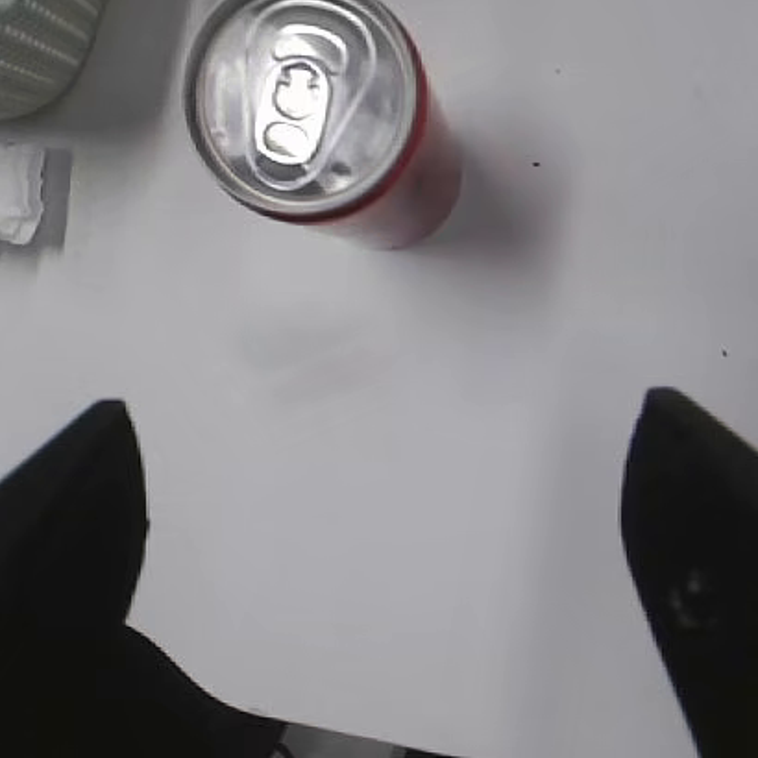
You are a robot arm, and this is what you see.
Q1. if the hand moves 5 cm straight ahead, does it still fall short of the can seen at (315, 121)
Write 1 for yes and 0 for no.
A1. 1

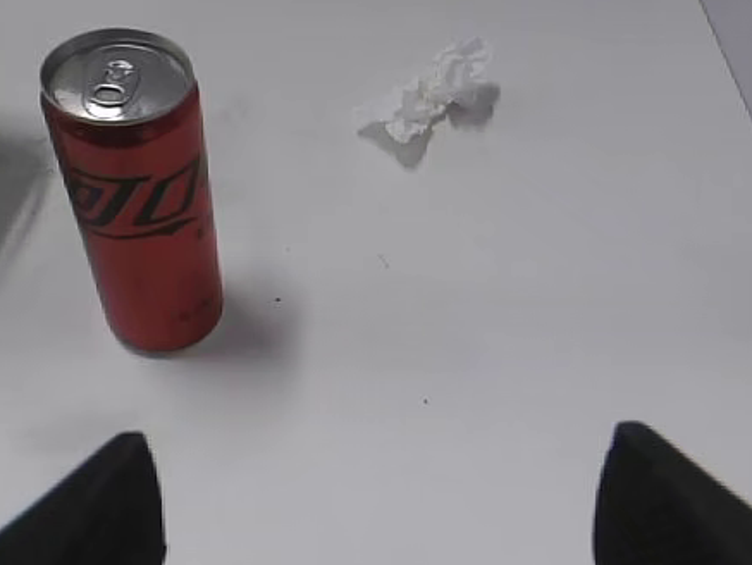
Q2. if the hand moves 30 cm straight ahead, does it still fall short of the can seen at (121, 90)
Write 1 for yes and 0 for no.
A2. 0

